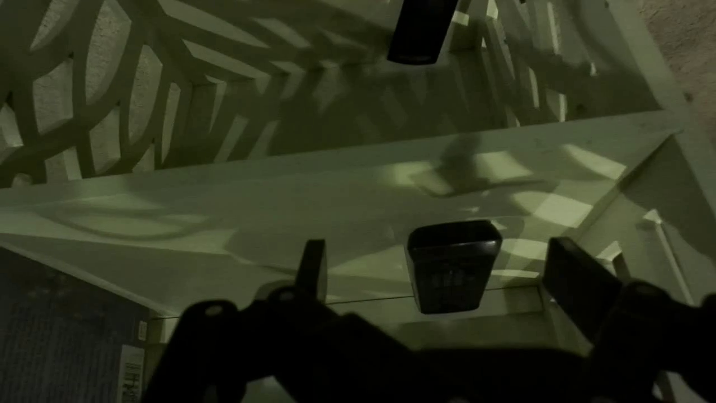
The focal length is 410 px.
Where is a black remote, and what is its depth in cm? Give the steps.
Pixel: (454, 268)
Opposite edges: (409, 272), (494, 262)
Apparent size = √((494 − 409)² + (272 − 262)²) = 86 px
Physical size ≈ 5.2 cm
Depth = focal length × physical size ÷ apparent size = 410 × 5.2 ÷ 86 = 24.8 cm
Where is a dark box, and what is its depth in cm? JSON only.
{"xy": [61, 335], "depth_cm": 26.3}
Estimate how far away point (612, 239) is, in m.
0.229
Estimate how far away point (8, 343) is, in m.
0.228
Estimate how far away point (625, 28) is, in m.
0.201
